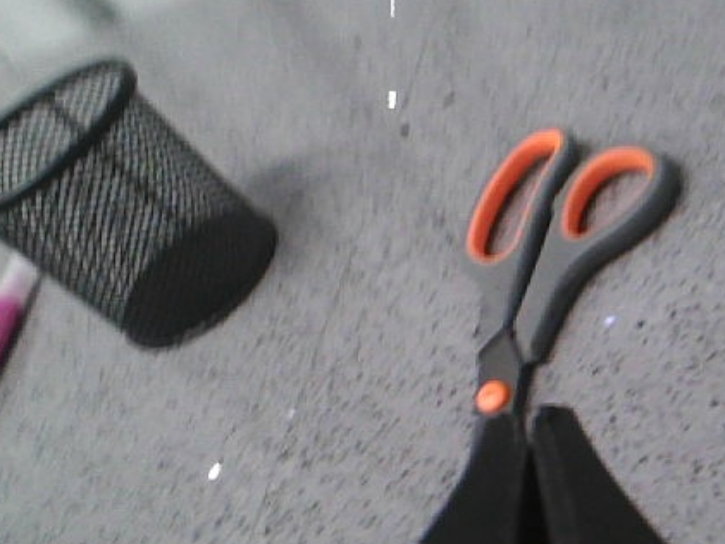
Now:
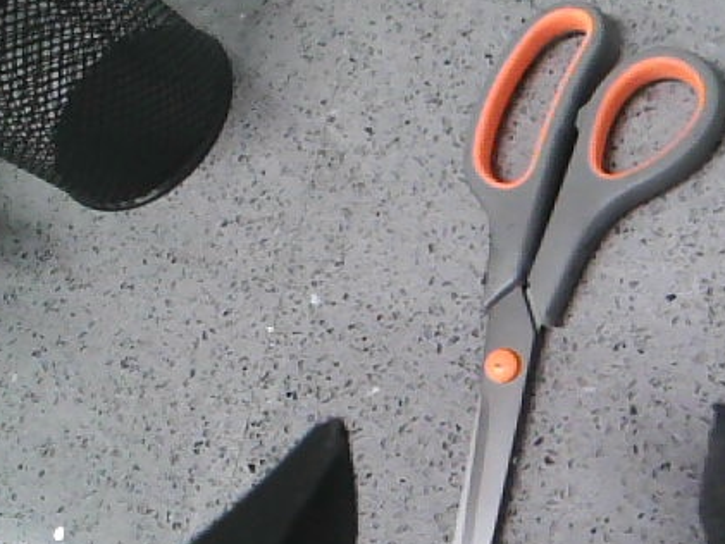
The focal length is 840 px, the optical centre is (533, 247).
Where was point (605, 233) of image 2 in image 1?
[581, 285]
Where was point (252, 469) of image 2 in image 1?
[268, 531]
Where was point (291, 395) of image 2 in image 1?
[307, 462]
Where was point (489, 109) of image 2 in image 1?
[480, 213]
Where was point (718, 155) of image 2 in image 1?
[673, 215]
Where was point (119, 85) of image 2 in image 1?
[183, 228]
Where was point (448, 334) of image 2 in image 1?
[448, 388]
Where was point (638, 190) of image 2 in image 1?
[603, 243]
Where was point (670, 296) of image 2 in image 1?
[640, 323]
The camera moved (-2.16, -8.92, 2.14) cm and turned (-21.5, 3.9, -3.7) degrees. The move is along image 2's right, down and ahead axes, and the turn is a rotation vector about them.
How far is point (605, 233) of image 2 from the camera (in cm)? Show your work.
Match in image 1: (581, 285)
Lens distortion: small
Without the rotation = (581, 285) rotated by (21.5, -3.9, 3.7) degrees = (532, -39)
Parallax in y = -39 - 233 = -272 px
Pixels from centre = -39 - 247 = -286 px
Depth = (focal length × move down - pixels from centre × move ahead) / parallax = (840 × (-8.92) - (-286) × 2.14) / (-272) = (-7492.8 - (-612.04)) / (-272) = -6880.76 / (-272) = 25.3 cm
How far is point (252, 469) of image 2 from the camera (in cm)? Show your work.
Match in image 1: (268, 531)
Lens distortion: small
Without the rotation = (268, 531) rotated by (21.5, -3.9, 3.7) degrees = (211, 190)
Parallax in y = 190 - 469 = -279 px
Pixels from centre = 190 - 247 = -57 px
Depth = (focal length × move down - pixels from centre × move ahead) / parallax = (840 × (-8.92) - (-57) × 2.14) / (-279) = (-7492.8 - (-121.98)) / (-279) = -7370.82 / (-279) = 26.4 cm
